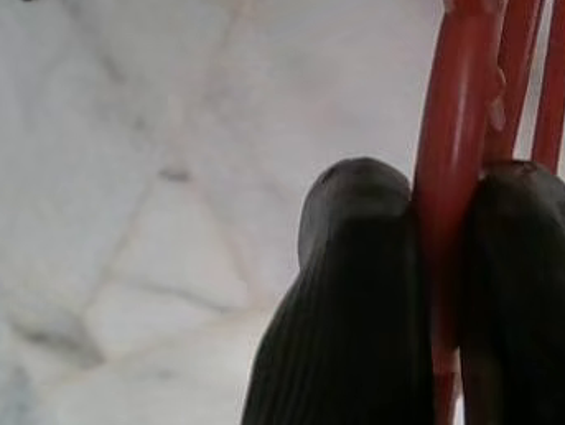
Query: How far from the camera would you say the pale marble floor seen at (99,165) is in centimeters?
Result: 75.0cm
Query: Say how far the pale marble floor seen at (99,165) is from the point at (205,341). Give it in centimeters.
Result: 21.9cm
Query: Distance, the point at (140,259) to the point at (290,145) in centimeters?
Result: 21.6cm
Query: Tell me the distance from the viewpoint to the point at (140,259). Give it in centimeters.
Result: 75.8cm
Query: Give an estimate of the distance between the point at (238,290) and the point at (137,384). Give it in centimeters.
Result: 17.5cm
